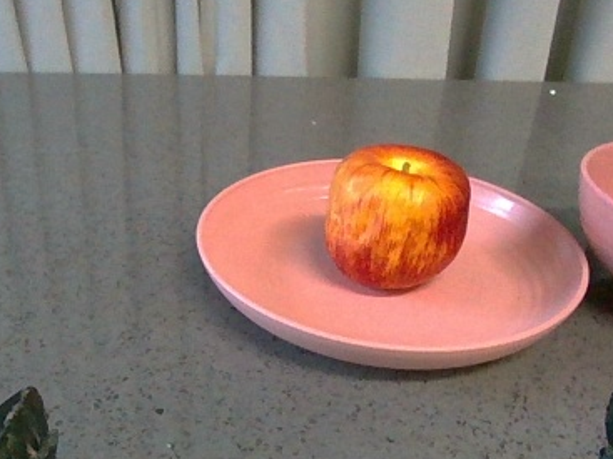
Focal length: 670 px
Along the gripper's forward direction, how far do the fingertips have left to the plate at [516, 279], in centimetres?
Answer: 21.2cm
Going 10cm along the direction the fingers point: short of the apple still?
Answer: Yes
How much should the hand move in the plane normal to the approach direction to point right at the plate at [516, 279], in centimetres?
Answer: Right 12.6cm, down 11.1cm
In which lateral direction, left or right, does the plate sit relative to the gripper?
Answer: Right
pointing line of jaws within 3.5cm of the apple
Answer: No
